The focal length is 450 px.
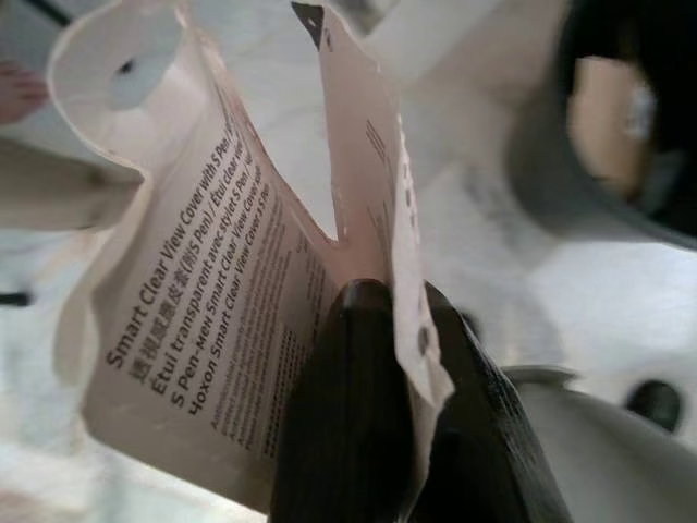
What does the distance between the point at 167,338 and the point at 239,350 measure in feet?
0.048

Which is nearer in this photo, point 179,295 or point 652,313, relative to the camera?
point 179,295

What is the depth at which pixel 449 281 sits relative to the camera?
2.088 ft

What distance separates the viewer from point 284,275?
0.100m

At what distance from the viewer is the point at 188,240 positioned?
75 mm

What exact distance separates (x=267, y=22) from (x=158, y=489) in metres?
0.751

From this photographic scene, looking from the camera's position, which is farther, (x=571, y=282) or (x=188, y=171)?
(x=571, y=282)

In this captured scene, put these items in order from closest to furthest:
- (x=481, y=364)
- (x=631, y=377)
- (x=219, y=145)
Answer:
(x=481, y=364), (x=219, y=145), (x=631, y=377)

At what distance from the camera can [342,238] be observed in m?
0.134

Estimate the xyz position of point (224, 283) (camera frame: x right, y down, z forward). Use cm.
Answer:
(-2.3, 0.4, 8.0)

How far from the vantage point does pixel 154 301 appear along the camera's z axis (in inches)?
2.58

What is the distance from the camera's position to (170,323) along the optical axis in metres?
0.067

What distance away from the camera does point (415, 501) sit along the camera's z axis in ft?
0.202

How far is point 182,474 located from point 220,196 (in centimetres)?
4.9

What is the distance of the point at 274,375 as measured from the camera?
0.271ft

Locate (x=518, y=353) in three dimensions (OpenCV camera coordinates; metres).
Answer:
(0.238, 0.132, 0.618)

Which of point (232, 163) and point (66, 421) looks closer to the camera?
point (232, 163)

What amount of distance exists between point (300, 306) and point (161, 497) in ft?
2.402

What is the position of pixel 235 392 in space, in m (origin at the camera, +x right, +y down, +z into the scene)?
(-0.019, 0.022, 0.073)

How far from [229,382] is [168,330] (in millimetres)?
14

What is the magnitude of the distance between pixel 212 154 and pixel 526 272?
605mm

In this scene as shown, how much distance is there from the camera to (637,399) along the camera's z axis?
1.953ft

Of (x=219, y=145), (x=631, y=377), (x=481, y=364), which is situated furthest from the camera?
(x=631, y=377)
